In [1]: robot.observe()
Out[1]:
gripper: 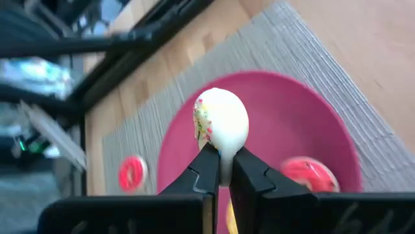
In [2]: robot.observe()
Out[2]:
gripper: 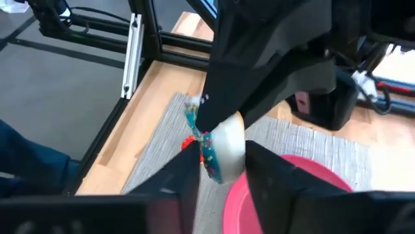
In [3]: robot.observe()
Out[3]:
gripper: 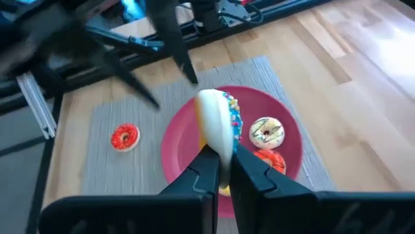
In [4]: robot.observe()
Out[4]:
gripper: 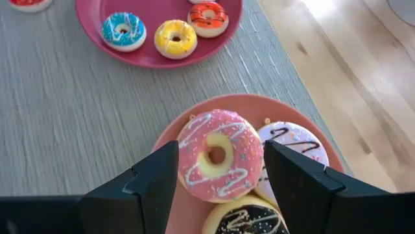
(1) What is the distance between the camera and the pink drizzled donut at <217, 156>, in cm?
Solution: 19.4 centimetres
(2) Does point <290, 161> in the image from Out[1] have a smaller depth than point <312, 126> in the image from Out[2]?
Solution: yes
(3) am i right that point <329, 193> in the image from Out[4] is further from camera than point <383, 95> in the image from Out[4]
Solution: no
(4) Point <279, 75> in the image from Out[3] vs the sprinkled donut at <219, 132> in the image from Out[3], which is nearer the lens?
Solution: the sprinkled donut at <219, 132> in the image from Out[3]
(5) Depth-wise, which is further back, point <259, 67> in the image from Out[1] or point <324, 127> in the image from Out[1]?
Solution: point <259, 67> in the image from Out[1]
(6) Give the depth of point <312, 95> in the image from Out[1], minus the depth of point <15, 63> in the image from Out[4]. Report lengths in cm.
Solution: -5.9 centimetres
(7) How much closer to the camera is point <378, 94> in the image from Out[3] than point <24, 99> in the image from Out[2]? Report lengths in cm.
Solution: 107.8 centimetres
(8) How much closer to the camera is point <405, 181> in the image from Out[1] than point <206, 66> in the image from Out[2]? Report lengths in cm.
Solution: 28.5 centimetres
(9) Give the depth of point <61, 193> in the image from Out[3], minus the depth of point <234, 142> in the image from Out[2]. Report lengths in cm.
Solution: 24.5 centimetres
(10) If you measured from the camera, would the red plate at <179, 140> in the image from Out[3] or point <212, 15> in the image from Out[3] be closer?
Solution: the red plate at <179, 140> in the image from Out[3]
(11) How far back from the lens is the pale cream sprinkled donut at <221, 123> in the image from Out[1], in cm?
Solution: 8.9 centimetres
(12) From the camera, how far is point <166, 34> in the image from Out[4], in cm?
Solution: 24.8 centimetres
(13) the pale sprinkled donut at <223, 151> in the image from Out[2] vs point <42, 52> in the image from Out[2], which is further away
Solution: point <42, 52> in the image from Out[2]
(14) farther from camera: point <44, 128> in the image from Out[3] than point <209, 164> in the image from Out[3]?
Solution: yes
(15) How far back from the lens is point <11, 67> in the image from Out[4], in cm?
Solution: 23.8 centimetres
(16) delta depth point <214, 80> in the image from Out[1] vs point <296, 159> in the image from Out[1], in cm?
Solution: 6.7 centimetres
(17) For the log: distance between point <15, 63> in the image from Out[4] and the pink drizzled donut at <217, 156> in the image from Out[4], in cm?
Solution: 25.4 centimetres
